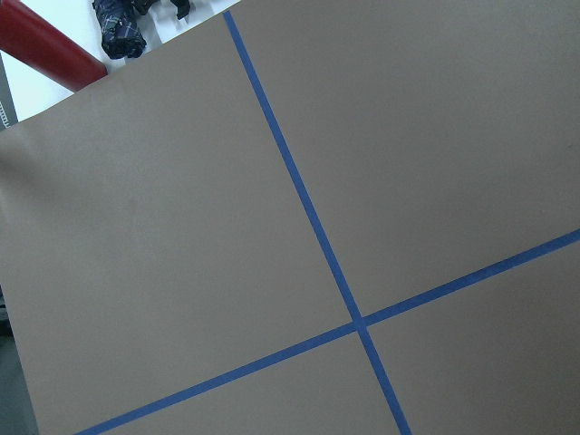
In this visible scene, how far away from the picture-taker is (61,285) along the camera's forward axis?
0.51m

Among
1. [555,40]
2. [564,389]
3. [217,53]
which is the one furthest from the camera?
[217,53]

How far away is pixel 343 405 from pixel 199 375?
0.16 meters

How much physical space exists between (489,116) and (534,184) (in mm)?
81

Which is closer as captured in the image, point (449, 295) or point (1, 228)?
point (449, 295)

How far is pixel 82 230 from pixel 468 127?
45.8 cm

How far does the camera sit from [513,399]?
1.291 feet

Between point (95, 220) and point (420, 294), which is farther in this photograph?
point (95, 220)

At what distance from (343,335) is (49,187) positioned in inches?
16.05

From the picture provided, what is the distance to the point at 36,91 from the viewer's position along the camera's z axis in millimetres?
684

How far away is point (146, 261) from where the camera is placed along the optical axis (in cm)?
49.3

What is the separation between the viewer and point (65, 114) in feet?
1.78

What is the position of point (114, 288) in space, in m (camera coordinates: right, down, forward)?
(-0.207, 0.081, 0.497)

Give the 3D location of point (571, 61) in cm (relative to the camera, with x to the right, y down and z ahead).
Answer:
(28.0, -15.8, 41.7)

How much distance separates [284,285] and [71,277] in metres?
0.27

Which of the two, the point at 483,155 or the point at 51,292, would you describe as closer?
the point at 483,155

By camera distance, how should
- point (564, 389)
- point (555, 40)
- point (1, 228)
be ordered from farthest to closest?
1. point (1, 228)
2. point (555, 40)
3. point (564, 389)

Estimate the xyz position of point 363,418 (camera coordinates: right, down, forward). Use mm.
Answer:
(73, 198, 420)

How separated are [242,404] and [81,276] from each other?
24.6 centimetres

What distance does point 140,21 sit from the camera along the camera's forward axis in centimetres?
65.4

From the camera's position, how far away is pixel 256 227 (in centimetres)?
46.8

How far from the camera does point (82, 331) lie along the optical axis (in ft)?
1.64

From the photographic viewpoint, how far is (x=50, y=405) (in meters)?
0.50
